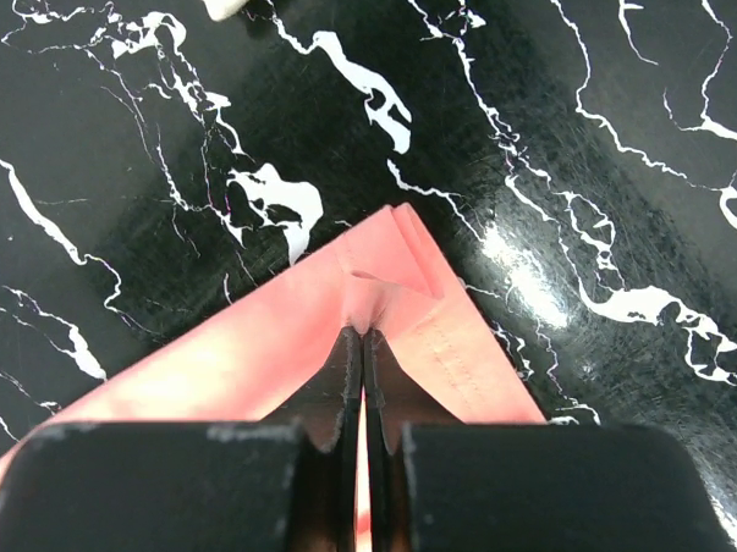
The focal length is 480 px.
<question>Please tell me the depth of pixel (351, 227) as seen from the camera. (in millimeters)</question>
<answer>Maybe 187 millimeters.</answer>
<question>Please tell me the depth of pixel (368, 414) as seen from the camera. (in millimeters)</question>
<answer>Maybe 85 millimeters.</answer>
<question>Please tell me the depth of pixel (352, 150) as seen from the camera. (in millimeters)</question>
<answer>Maybe 180 millimeters.</answer>
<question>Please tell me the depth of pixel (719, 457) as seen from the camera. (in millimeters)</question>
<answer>Maybe 191 millimeters.</answer>
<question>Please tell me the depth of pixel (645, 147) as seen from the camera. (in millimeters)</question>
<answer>Maybe 164 millimeters.</answer>
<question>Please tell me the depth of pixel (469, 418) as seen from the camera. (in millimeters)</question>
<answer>Maybe 197 millimeters.</answer>
